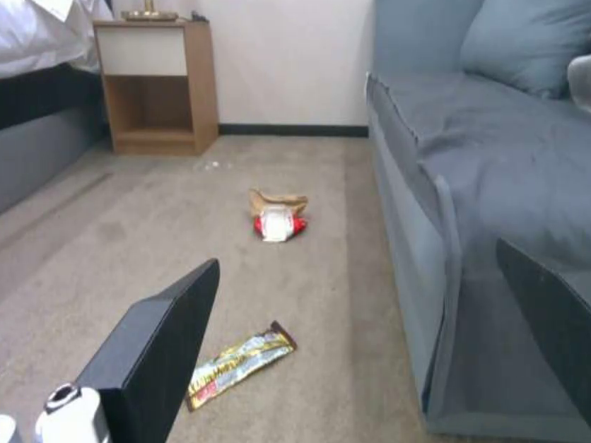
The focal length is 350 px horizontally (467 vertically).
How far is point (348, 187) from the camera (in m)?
1.34
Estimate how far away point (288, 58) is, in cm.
179.9
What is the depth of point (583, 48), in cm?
95.7
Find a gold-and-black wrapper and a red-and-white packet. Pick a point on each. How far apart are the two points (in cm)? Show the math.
Gold-and-black wrapper: pixel (237, 363), depth: about 62.9 cm
Red-and-white packet: pixel (278, 225), depth: about 102.1 cm
Offset across the image: about 18.5 cm
Depth offset = 102.1 - 62.9 = 39.2 cm
Straight-line distance = sqrt(offset across the image^2 + depth offset^2) = sqrt(18.5^2 + 39.2^2) = 43.3 cm
